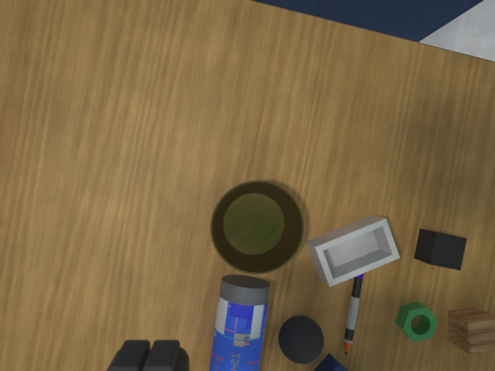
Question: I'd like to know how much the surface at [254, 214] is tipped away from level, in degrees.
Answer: 0

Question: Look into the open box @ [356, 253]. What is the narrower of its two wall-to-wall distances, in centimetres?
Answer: 3

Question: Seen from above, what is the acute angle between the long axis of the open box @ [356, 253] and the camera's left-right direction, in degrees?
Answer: 21

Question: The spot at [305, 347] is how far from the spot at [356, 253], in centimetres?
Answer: 10

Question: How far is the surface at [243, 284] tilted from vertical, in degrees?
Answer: 1

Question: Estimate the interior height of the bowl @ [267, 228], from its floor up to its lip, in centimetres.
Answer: 3

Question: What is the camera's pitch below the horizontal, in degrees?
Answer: 84

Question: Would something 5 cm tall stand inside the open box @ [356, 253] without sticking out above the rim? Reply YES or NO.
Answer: NO.

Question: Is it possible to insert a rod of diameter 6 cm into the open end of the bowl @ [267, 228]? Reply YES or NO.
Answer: YES.

